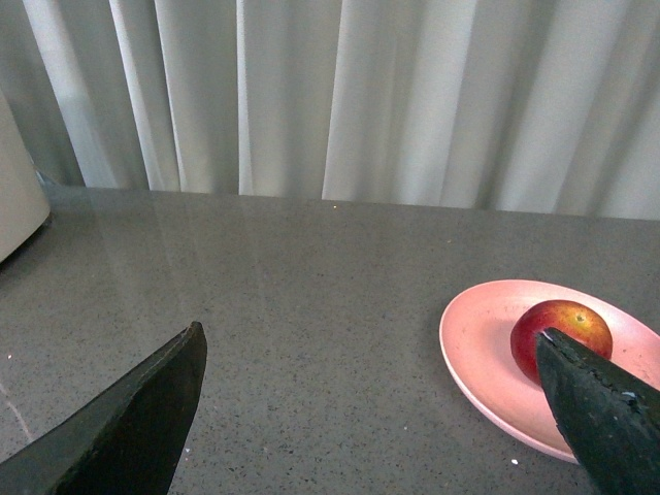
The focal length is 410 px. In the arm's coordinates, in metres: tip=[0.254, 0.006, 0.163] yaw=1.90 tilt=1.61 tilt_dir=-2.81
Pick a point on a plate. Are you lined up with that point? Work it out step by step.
Plate: at (477, 322)
Where the gripper would land if lowered straight down: below the image
Offset right in the image ~ 0.163 m
Offset up in the image ~ 0.286 m
Image right, in the arm's axes = (cos(yaw), sin(yaw)) = (cos(1.90), sin(1.90)) = (-0.323, 0.946)
Image up, in the arm's axes = (-sin(yaw), cos(yaw)) = (-0.946, -0.323)
Move = offset right * image right + offset up * image up = 0.163 * (-0.323, 0.946) + 0.286 * (-0.946, -0.323) = (-0.323, 0.062) m
Goal = tip + move = (0.254, 0.006) + (-0.323, 0.062) = (-0.069, 0.068) m
Distance to move = sqrt((-0.323)**2 + 0.062**2) = 0.329 m
Lined up (within 0.02 m)? 0.329 >= 0.02, so no
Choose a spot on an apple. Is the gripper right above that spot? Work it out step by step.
Apple: at (569, 317)
Where the gripper would land if lowered straight down: below the image
Offset right in the image ~ 0.207 m
Offset up in the image ~ 0.211 m
Image right, in the arm's axes = (cos(yaw), sin(yaw)) = (cos(1.90), sin(1.90)) = (-0.323, 0.946)
Image up, in the arm's axes = (-sin(yaw), cos(yaw)) = (-0.946, -0.323)
Move = offset right * image right + offset up * image up = 0.207 * (-0.323, 0.946) + 0.211 * (-0.946, -0.323) = (-0.266, 0.128) m
Goal = tip + move = (0.254, 0.006) + (-0.266, 0.128) = (-0.012, 0.134) m
Distance to move = sqrt((-0.266)**2 + 0.128**2) = 0.295 m
Lined up (within 0.02 m)? 0.295 >= 0.02, so no
